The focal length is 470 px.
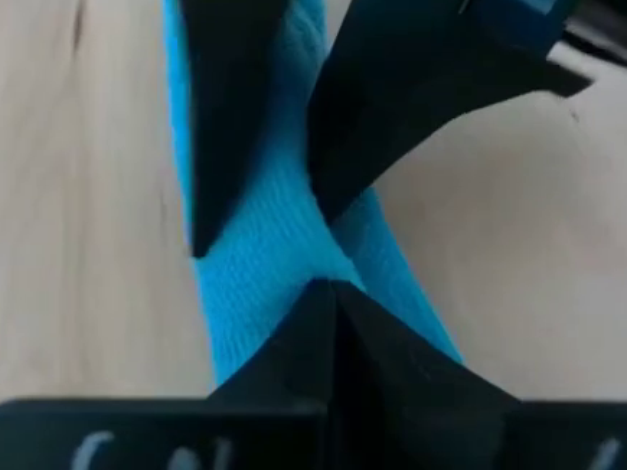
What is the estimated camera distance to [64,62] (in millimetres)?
153

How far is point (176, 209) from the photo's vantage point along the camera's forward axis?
13.6 centimetres

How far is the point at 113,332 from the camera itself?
0.398 feet

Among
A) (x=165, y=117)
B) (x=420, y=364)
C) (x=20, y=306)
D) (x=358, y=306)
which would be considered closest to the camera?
(x=420, y=364)

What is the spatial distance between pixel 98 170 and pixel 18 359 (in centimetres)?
5.7

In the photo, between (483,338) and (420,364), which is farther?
(483,338)

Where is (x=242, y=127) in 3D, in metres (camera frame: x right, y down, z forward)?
(-0.015, -0.022, 0.096)

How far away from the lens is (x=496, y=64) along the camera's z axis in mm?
93

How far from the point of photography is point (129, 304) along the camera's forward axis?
124 millimetres

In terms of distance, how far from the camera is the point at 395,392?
0.200 ft

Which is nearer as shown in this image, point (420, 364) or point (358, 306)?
point (420, 364)

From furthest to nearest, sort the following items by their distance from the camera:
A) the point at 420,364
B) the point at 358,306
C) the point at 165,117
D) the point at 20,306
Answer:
1. the point at 165,117
2. the point at 20,306
3. the point at 358,306
4. the point at 420,364

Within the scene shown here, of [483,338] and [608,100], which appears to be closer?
[483,338]

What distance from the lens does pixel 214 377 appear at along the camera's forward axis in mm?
119

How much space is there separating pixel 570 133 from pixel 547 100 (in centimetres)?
1.4

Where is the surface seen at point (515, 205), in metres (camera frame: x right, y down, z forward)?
(0.062, -0.009, 0.146)

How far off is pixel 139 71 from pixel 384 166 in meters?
0.095

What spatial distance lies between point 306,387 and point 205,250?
0.199ft

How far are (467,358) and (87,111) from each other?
13.7cm

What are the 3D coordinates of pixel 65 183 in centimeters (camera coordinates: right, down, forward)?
(-7.5, -1.5, 13.6)

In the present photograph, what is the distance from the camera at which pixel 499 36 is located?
3.46 inches

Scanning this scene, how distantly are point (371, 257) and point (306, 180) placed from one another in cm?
3.0

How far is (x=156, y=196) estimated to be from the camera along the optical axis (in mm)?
137
